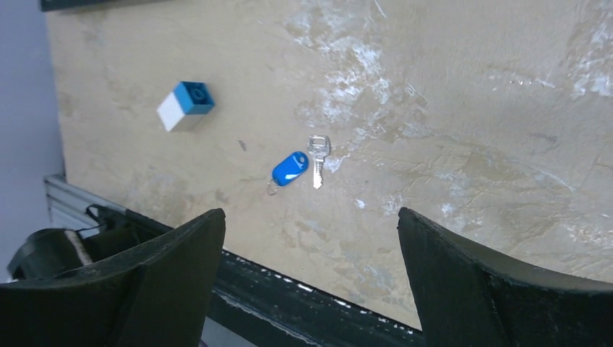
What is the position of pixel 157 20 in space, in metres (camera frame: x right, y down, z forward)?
(-0.205, -0.208, 0.411)

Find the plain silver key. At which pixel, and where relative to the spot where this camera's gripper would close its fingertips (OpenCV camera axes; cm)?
(318, 150), offset (0.8, -5.5, 17.4)

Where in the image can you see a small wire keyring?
(272, 190)

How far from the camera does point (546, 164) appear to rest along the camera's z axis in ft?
0.750

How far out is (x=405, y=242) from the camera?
136 mm

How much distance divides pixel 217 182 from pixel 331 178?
0.543 ft

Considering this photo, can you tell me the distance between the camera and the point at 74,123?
56.9 centimetres

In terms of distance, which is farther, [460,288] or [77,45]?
[77,45]

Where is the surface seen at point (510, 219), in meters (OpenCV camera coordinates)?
(0.157, 0.033, 0.246)

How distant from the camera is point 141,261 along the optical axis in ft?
0.276

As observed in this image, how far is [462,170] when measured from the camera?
25.8 centimetres

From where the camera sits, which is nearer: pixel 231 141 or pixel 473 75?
pixel 473 75

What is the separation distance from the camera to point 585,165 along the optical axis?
0.713ft

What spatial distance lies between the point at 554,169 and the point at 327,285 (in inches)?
9.23

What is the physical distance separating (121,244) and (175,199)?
0.101m

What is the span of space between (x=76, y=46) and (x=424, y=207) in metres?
0.604

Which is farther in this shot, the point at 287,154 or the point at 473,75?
the point at 287,154

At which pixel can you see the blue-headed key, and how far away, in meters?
(290, 167), 0.337 meters

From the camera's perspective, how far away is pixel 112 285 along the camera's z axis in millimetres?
67

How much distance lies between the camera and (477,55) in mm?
239
